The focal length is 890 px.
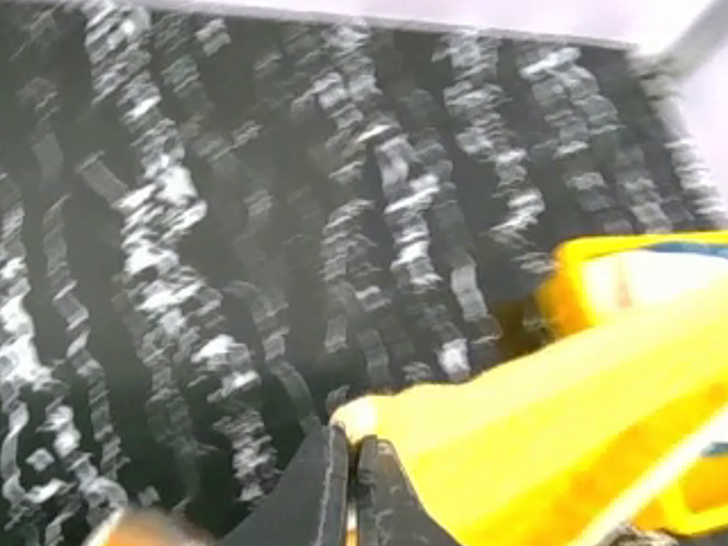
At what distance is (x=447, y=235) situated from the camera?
76.8cm

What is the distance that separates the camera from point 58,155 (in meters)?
0.649

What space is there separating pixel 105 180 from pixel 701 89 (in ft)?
2.315

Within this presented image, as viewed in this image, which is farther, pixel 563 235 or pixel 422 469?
pixel 563 235

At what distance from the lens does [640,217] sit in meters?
0.887

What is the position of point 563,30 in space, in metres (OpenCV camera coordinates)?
(0.214, -0.259, 0.970)

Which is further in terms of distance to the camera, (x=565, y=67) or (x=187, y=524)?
(x=565, y=67)

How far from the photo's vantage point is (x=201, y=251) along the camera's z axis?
65.9cm

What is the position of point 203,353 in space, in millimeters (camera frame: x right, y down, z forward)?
(-112, 57, 618)

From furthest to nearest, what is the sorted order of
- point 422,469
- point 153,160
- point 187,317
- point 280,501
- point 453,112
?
point 453,112 > point 153,160 > point 187,317 > point 422,469 > point 280,501

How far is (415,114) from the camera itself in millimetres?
824

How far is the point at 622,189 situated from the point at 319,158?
1.082 ft

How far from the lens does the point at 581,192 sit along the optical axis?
0.868 meters

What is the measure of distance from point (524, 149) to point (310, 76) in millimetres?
220

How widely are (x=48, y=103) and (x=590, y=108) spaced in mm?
546

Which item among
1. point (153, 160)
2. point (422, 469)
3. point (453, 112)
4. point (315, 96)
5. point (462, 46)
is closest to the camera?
point (422, 469)

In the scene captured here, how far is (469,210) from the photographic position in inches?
31.19

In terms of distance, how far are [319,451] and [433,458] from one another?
0.035 metres

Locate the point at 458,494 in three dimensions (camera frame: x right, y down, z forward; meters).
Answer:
(0.017, 0.039, 0.155)

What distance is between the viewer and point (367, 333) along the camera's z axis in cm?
68.2

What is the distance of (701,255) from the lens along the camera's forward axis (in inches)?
29.86

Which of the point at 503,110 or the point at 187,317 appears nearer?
the point at 187,317

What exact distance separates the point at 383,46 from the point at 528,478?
0.731 meters
